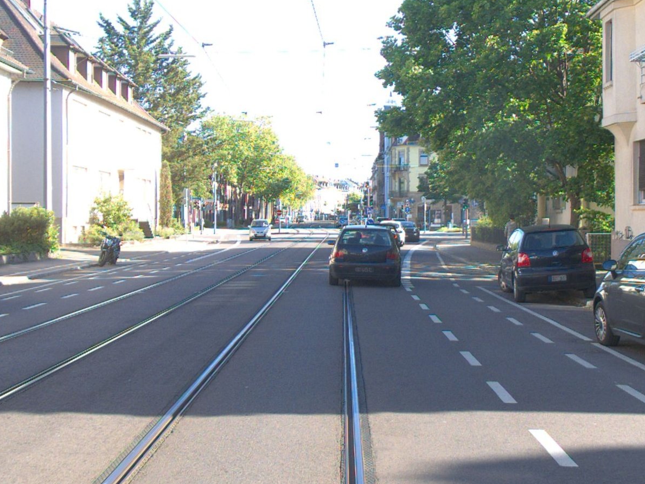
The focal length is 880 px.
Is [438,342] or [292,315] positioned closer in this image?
[438,342]

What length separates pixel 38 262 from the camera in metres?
32.0

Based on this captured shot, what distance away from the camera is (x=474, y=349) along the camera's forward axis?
1073cm

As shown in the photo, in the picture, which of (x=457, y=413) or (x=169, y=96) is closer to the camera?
(x=457, y=413)

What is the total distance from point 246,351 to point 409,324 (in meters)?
3.34

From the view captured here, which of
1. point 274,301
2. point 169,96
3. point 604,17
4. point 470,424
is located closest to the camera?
point 470,424

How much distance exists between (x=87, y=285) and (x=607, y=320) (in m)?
14.4

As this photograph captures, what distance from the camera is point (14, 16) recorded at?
147 ft

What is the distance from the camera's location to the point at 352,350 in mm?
10726

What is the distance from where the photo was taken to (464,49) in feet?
103

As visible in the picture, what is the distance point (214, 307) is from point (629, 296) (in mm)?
7786

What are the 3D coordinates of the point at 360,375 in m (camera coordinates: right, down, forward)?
(0.38, 1.26, 8.74)

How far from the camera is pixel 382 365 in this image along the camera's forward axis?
9349 millimetres

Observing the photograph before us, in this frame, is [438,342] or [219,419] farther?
[438,342]

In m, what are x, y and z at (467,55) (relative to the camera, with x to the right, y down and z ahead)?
(5.21, -6.38, 31.00)

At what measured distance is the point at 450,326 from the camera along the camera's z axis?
12.9 metres

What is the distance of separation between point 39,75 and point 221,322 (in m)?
32.3

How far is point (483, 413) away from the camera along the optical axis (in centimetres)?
714

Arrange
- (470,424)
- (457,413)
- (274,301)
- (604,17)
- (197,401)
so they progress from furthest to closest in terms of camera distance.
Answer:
1. (604,17)
2. (274,301)
3. (197,401)
4. (457,413)
5. (470,424)

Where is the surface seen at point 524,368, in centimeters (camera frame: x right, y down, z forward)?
(216, 129, 931)

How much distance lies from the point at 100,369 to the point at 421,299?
9183 mm

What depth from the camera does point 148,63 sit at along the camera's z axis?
219 feet

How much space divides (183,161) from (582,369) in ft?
201
